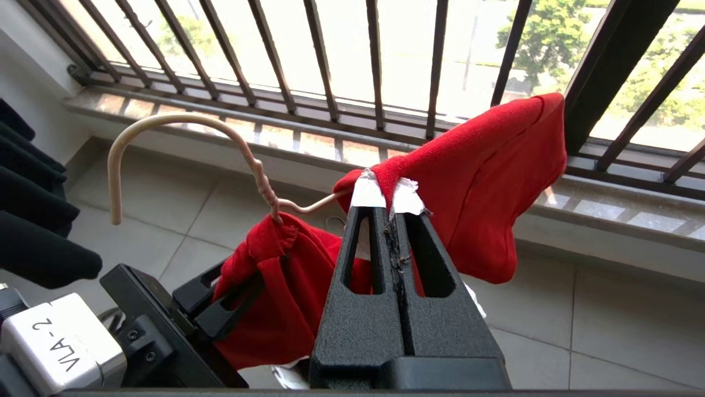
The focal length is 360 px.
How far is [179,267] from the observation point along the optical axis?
116.1 cm

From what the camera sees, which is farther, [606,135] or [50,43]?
[50,43]

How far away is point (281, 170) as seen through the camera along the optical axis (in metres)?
1.11

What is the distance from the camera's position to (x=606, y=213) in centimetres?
79.4

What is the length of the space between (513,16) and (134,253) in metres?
1.28

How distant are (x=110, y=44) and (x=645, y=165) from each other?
1.48 metres

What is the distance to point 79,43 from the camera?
1.13 meters

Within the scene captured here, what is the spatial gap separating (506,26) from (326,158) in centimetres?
52.0

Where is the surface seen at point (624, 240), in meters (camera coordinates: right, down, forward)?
(0.637, 0.097, 0.843)

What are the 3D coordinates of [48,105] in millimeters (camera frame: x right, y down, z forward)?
(-1084, -330, 1254)

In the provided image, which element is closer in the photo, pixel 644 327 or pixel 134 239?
pixel 644 327

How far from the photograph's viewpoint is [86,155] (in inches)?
55.80

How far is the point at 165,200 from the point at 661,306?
5.146ft

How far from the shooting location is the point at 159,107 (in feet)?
3.81

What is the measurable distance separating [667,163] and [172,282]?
135.8cm

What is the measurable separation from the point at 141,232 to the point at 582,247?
1380 millimetres

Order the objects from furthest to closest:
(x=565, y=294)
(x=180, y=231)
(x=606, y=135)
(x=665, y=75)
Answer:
(x=180, y=231) → (x=565, y=294) → (x=606, y=135) → (x=665, y=75)

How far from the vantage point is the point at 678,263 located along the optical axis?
0.85 metres

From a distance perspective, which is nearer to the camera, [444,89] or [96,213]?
[444,89]

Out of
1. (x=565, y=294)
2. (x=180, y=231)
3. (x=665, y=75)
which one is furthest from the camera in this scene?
(x=180, y=231)

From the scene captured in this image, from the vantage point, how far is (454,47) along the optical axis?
696 millimetres

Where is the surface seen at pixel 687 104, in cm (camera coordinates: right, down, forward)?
(60.5, -17.2, 64.9)

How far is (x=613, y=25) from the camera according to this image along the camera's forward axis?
56.3 centimetres
